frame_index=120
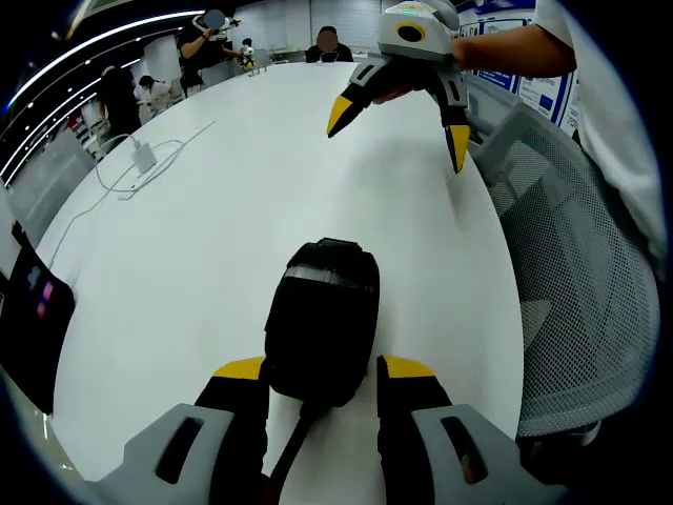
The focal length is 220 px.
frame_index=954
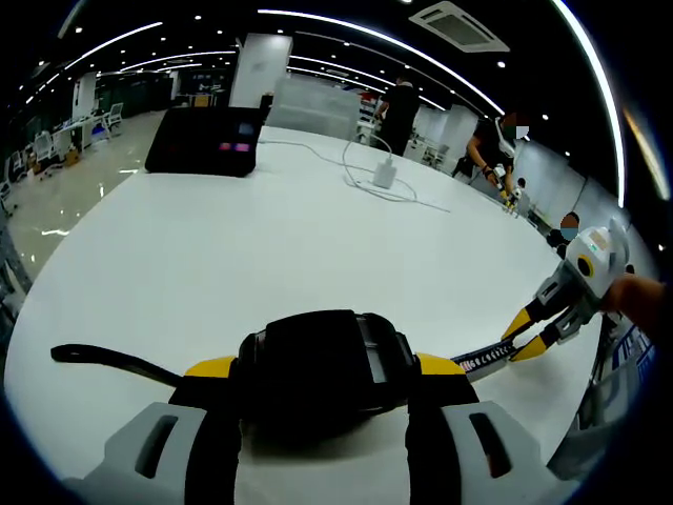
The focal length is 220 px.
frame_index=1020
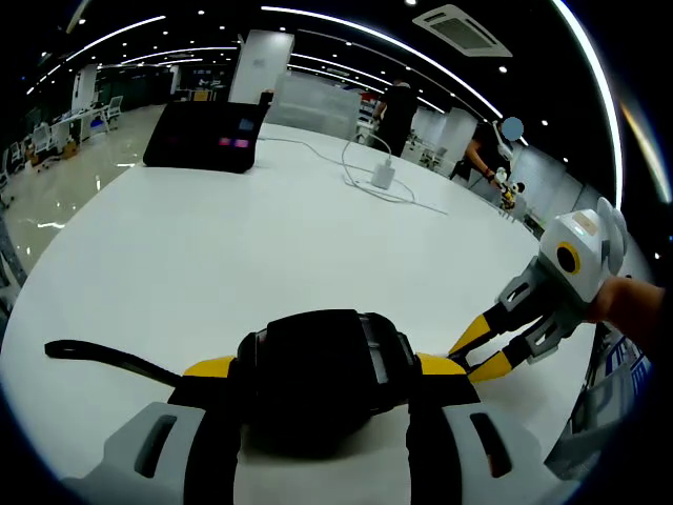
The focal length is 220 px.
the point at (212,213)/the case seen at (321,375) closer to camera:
case seen at (321,375)
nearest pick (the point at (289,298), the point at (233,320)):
point at (233,320)
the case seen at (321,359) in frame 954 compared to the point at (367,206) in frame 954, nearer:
case seen at (321,359) in frame 954
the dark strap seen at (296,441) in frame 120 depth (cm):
10.8
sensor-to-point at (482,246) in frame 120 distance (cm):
20.6
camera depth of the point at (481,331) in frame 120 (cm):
15.4
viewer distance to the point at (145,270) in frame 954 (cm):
16.5
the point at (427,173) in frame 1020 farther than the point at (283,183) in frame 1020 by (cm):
66.8
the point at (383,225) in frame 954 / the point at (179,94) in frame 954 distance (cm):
570.3
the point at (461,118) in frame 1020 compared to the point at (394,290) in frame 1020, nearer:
point at (394,290) in frame 1020
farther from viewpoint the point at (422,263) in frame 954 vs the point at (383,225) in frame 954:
point at (383,225) in frame 954
